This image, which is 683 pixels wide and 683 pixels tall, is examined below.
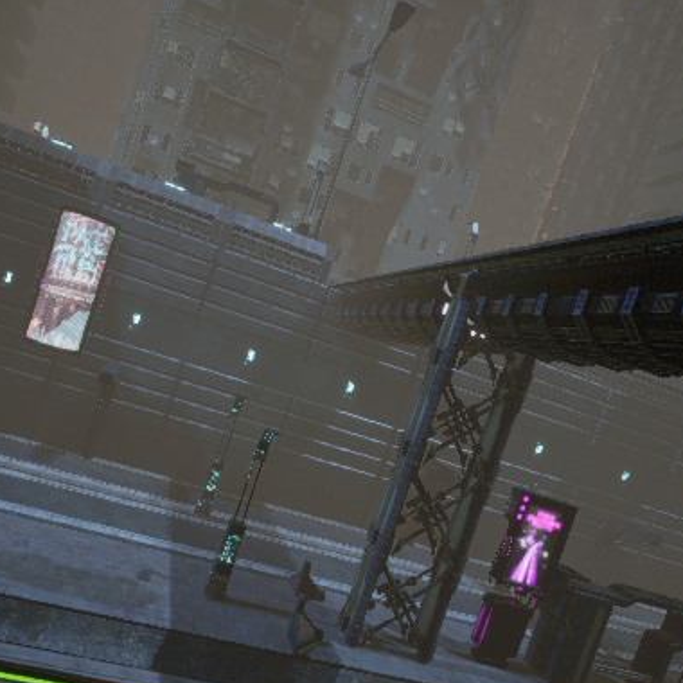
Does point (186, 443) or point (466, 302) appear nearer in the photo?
point (466, 302)

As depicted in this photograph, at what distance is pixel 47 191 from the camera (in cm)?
2621

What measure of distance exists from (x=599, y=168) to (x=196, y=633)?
54.6 m

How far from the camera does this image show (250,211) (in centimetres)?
4321

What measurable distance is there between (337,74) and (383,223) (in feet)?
40.2

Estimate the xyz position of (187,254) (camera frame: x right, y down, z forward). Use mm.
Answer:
(-7735, -4248, 28287)

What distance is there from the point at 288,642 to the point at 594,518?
84.7 feet

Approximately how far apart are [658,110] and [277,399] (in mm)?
46392

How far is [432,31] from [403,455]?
44783 millimetres

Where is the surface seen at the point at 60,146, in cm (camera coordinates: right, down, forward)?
(-1362, -932, 2711)

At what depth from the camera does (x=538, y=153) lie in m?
76.3

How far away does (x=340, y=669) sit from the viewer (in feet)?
52.0

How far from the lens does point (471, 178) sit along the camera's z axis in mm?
48130

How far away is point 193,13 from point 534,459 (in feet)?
126

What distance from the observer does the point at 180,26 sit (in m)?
41.2

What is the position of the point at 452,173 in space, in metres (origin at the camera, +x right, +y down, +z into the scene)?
(8.37, -12.97, 47.62)

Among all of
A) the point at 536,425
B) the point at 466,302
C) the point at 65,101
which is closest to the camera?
the point at 466,302

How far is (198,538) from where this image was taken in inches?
849

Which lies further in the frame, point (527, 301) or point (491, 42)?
point (491, 42)

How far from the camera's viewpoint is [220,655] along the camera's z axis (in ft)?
48.2

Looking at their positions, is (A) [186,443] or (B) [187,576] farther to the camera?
(A) [186,443]

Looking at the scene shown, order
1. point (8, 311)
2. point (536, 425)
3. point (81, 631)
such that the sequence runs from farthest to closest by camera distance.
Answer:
1. point (536, 425)
2. point (8, 311)
3. point (81, 631)

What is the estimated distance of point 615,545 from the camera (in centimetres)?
3474
